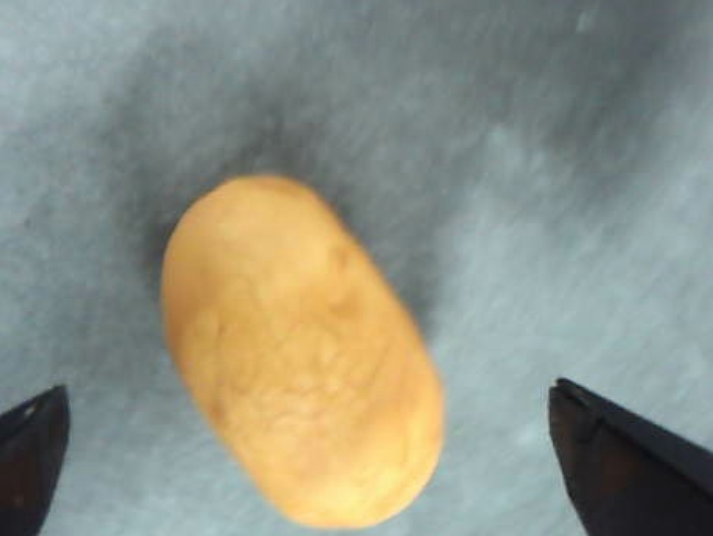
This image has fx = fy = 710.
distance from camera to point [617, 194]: 9.6 inches
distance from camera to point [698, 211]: 10.1 inches
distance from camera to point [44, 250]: 7.3 inches
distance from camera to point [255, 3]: 7.7 inches
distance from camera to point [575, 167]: 9.3 inches
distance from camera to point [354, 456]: 6.5 inches
